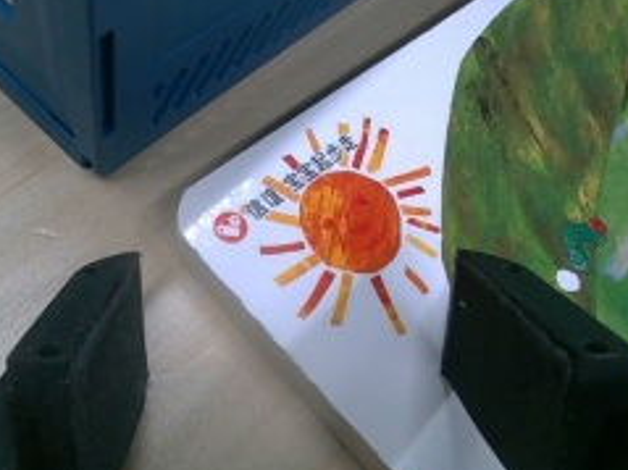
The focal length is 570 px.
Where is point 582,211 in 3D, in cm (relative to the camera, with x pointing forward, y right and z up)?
(12.5, 5.4, 0.5)

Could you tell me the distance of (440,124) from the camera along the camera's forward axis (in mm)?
128

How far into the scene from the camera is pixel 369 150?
11.8cm

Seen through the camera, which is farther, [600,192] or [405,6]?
[405,6]

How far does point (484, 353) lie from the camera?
8.6 cm

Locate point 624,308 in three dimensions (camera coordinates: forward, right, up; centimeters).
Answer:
(11.2, 5.7, -1.4)

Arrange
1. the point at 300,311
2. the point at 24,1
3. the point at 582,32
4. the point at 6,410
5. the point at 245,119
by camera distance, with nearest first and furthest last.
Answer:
the point at 6,410, the point at 24,1, the point at 300,311, the point at 245,119, the point at 582,32

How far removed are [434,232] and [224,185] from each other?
1.59 inches

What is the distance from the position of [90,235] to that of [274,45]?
0.218ft

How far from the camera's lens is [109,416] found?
73 millimetres

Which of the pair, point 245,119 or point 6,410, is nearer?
point 6,410

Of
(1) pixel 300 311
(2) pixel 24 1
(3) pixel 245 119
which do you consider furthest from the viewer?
(3) pixel 245 119

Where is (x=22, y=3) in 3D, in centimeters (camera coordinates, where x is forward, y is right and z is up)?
(9.3, -5.0, 3.9)

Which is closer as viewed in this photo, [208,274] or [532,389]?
[532,389]

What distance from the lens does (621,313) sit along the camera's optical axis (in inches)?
4.40

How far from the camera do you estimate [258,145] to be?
11.1 centimetres

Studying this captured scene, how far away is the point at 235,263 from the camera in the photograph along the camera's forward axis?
0.11 m

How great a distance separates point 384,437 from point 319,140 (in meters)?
0.06

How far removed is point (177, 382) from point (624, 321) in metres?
0.08

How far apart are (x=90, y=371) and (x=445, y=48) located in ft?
0.38

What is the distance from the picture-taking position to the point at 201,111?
5.45 inches

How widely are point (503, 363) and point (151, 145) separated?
0.290 ft

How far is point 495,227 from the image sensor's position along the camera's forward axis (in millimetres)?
116
